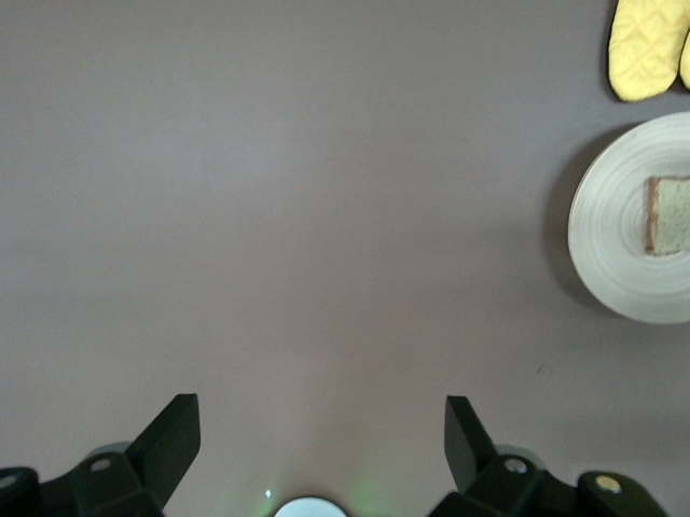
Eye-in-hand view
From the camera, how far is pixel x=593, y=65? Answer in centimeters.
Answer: 59 centimeters.
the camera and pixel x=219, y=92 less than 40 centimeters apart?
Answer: No.
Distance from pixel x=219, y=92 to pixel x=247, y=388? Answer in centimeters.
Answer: 47 centimeters.
